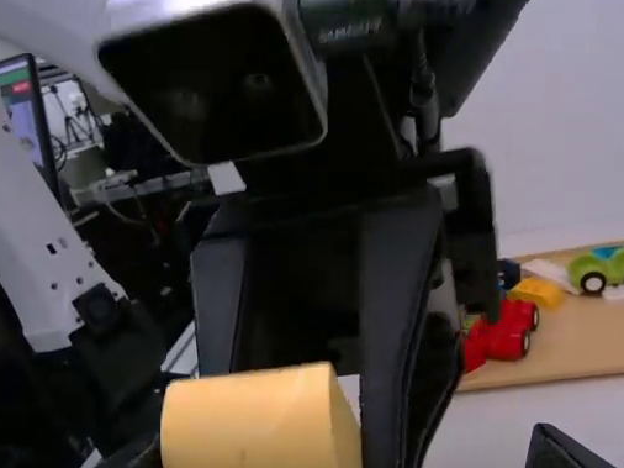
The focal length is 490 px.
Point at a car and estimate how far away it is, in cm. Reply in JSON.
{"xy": [596, 269], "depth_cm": 56.9}
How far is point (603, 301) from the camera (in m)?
0.567
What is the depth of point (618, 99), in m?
0.697
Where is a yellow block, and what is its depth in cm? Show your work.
Location: (533, 289)
Edge pixels: (514, 286), (562, 298)
Size in pixels = sqrt((562 - 514)^2 + (298 - 286)^2) = 49 px
Real size: about 5.7 cm
Distance from the camera = focal length * real size / size in pixels = 490 * 5.7 / 49 = 57.0 cm
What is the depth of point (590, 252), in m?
0.620
